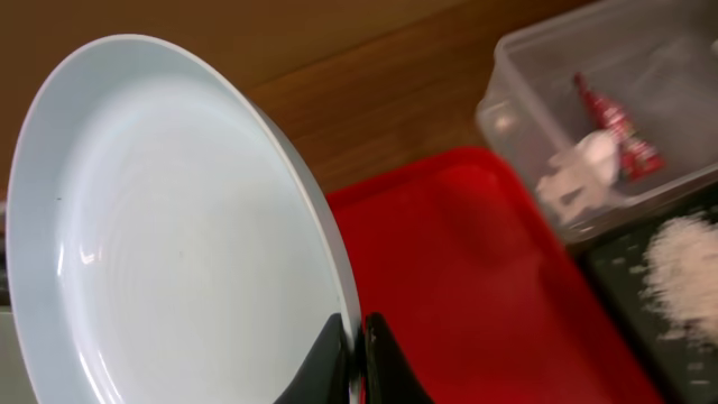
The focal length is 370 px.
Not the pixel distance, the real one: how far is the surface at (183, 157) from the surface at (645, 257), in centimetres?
40.7 cm.
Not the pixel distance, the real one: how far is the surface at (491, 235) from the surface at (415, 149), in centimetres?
12.2 cm.
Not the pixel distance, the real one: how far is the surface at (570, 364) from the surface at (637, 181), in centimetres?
20.1 cm.
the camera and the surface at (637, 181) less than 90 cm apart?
Yes.
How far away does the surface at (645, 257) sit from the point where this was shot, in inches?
13.7 in.
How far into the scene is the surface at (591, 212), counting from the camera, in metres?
0.346 m.
